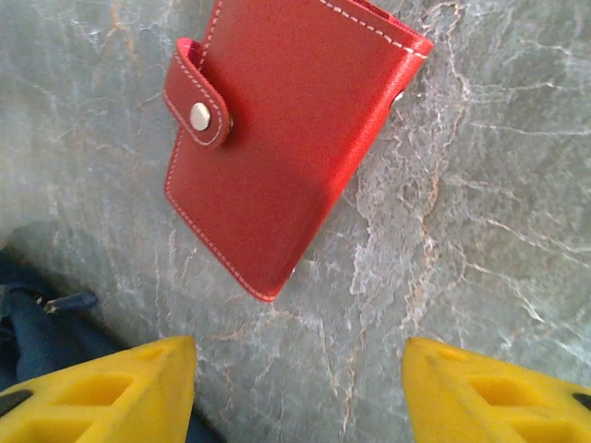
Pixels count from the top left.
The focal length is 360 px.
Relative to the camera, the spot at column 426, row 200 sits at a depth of 4.4 inches.
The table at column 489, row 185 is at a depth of 4.0 inches.
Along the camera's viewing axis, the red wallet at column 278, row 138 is 4.6 inches out.
